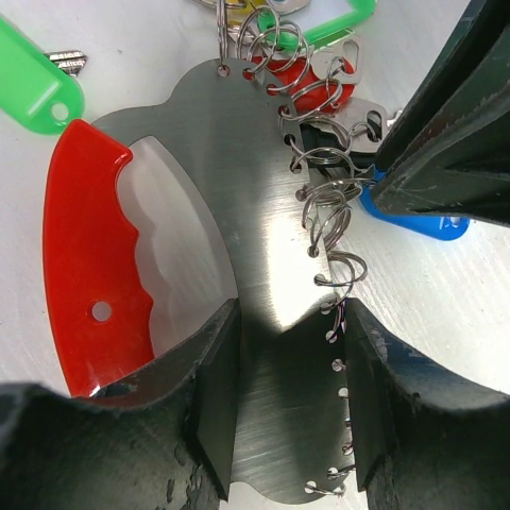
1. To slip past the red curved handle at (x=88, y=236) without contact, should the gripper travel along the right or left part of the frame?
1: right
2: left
1: right
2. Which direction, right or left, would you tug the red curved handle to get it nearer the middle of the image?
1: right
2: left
1: right
